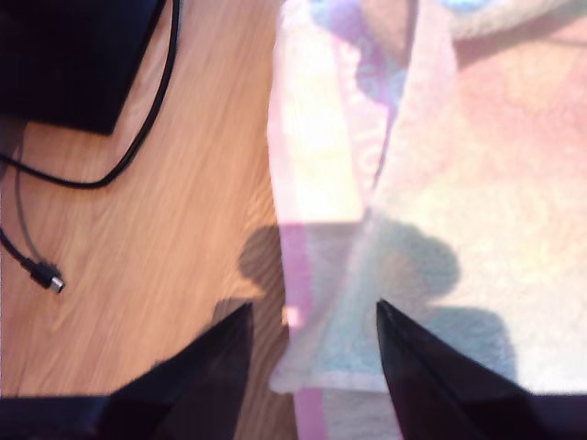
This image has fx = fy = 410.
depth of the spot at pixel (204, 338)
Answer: The depth is 10.6 cm.
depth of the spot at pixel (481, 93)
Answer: The depth is 18.3 cm.
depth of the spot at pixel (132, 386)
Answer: The depth is 8.5 cm.
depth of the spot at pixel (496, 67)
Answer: The depth is 18.4 cm.
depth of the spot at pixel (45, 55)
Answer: The depth is 30.2 cm.
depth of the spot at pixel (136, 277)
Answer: The depth is 22.8 cm.
